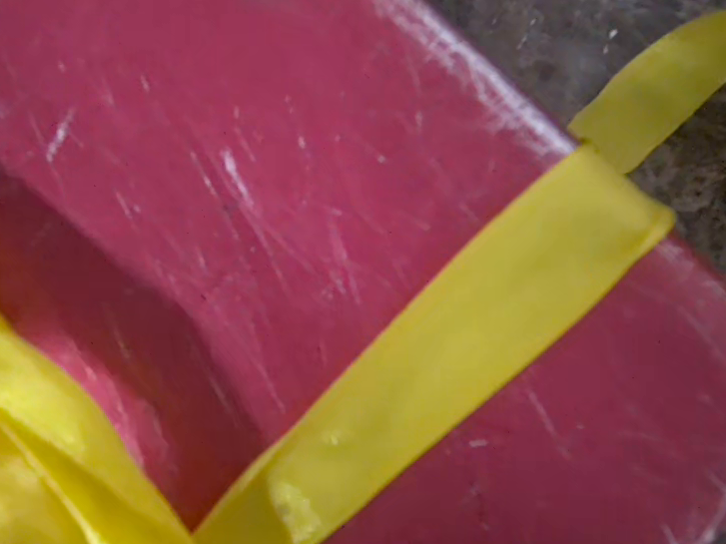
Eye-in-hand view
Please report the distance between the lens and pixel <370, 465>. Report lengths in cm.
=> 9.5 cm or so.
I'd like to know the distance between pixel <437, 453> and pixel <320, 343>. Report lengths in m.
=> Close to 0.022 m.
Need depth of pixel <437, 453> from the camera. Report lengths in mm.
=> I'd say 96 mm.
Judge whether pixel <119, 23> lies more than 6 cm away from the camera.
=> yes
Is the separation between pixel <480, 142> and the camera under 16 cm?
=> yes
